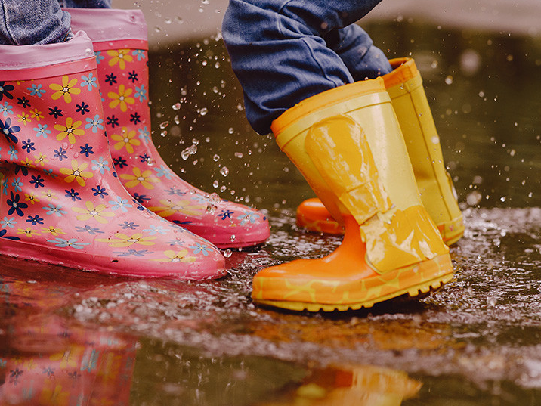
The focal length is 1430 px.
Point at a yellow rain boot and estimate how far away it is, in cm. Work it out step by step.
Pixel: (358, 201)
Opposite edges: (347, 85), (365, 305)
Apparent size = sqrt((365 - 347)^2 + (305 - 85)^2) = 221 px
Real size ≈ 18.8 cm
Depth = focal length * real size / apparent size = 1430 * 18.8 / 221 = 121.6 cm
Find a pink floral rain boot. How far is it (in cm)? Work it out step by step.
Pixel: (137, 142)
Opposite edges: (81, 10), (219, 246)
Apparent size = sqrt((219 - 81)^2 + (246 - 10)^2) = 273 px
Real size ≈ 27.3 cm
Depth = focal length * real size / apparent size = 1430 * 27.3 / 273 = 143.0 cm
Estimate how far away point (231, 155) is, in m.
1.76
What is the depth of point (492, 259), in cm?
137.5
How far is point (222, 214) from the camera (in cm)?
141.3
